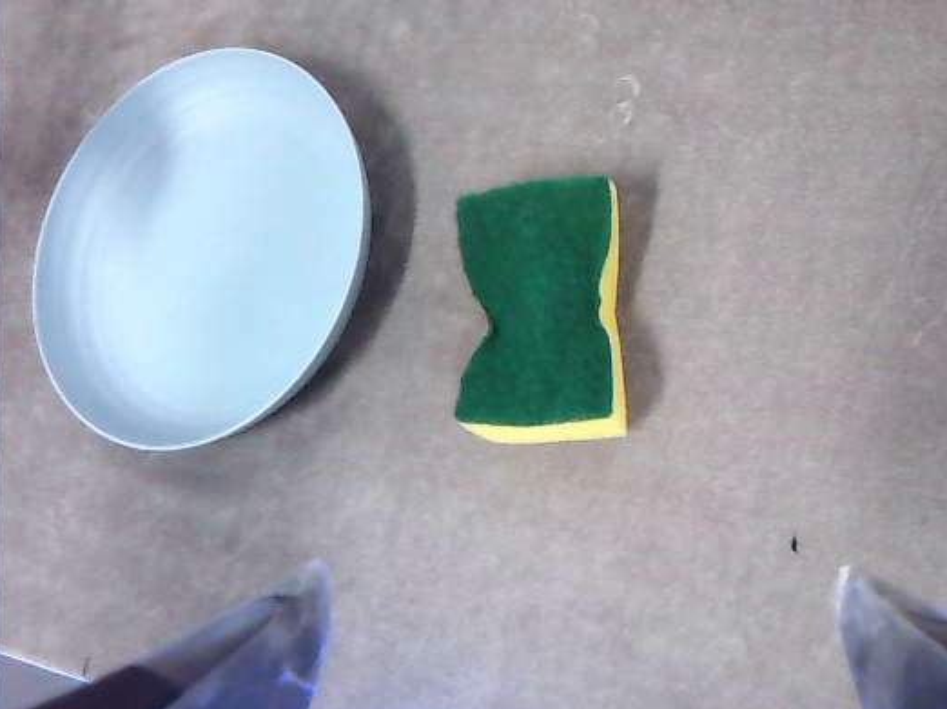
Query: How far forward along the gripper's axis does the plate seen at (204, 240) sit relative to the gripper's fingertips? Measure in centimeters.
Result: 31.0
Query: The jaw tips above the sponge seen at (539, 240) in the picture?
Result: no
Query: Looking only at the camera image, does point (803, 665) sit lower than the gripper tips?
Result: yes
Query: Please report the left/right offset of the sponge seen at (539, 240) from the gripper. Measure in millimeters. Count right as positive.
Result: -18
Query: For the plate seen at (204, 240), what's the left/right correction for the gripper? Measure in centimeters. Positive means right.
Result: -19.4
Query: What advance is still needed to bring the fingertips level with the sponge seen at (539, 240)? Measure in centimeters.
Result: 21.4
